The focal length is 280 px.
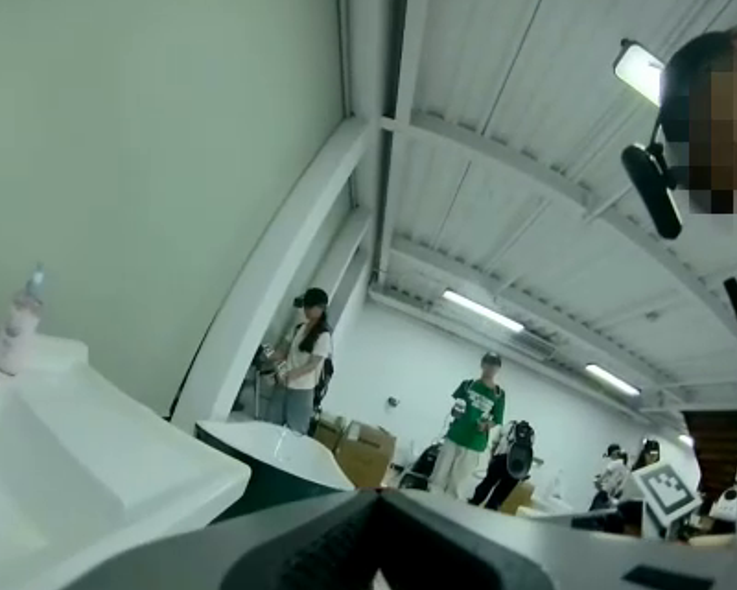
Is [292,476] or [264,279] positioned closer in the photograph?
[292,476]

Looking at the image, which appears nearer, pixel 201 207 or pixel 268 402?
pixel 201 207

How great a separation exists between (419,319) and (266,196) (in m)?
3.25

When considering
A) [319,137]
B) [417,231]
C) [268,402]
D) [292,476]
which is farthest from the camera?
[417,231]

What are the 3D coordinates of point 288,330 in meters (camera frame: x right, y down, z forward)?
(-0.681, 0.291, 2.299)

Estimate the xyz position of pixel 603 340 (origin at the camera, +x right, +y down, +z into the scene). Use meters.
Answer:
(3.099, 0.458, 2.968)

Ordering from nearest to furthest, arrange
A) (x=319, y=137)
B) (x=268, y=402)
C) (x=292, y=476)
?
(x=292, y=476) → (x=319, y=137) → (x=268, y=402)

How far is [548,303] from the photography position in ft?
10.25

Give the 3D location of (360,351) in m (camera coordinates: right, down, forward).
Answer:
(-0.127, 0.824, 4.033)

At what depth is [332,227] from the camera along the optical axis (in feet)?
7.95

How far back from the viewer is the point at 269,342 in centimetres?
203.7

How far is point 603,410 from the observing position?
3.67 m

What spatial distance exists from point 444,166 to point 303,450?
2.37m

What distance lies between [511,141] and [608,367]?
3685 mm

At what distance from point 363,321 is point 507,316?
2074mm

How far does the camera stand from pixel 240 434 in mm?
1235

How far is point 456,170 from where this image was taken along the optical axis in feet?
7.19

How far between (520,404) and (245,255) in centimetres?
432.4

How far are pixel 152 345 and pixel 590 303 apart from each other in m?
3.80

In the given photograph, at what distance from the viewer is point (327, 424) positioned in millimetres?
2680

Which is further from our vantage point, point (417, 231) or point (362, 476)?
point (417, 231)

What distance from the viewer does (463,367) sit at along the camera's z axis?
3936 mm

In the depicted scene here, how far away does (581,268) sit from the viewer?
7.762ft
